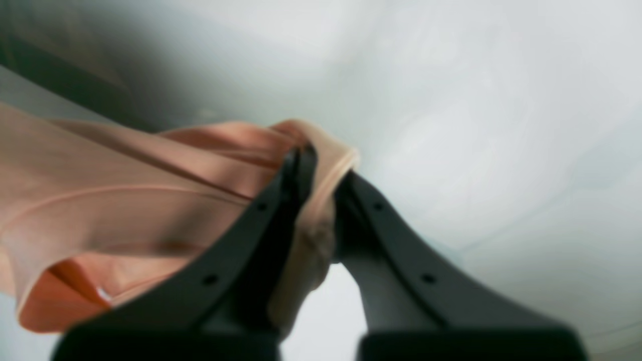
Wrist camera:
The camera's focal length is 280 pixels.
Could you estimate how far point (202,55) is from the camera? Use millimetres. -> It's about 441 millimetres away.
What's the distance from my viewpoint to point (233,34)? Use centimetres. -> I'd say 40.8 centimetres.
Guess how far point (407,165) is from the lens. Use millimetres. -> I'd say 555 millimetres.
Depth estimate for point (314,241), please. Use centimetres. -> About 9.1 centimetres.
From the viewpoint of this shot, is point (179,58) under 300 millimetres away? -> no
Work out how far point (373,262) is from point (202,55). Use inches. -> About 18.8 inches.
